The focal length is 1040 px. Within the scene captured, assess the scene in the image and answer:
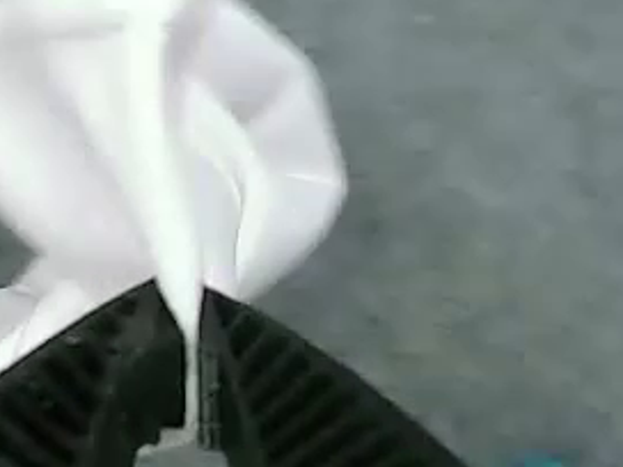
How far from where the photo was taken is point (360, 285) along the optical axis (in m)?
0.36

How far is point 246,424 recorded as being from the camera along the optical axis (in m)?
0.11

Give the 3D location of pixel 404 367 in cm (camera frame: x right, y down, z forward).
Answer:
(3.2, 4.6, 36.4)

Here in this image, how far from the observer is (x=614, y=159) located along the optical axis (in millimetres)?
398

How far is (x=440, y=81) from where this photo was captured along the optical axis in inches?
14.39

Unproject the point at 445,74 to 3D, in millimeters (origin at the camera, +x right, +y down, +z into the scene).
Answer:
(47, -56, 366)

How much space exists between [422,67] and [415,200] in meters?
0.05

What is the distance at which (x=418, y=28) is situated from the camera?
0.36 meters

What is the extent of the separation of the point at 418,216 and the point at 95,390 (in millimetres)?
258

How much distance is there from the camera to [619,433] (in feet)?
1.33

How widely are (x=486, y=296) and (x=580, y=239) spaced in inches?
1.79

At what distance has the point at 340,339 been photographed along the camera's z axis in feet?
1.16

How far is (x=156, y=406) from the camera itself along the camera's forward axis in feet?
0.42

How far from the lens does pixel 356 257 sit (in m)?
0.35

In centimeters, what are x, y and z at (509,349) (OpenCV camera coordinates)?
(7.1, 4.1, 38.1)
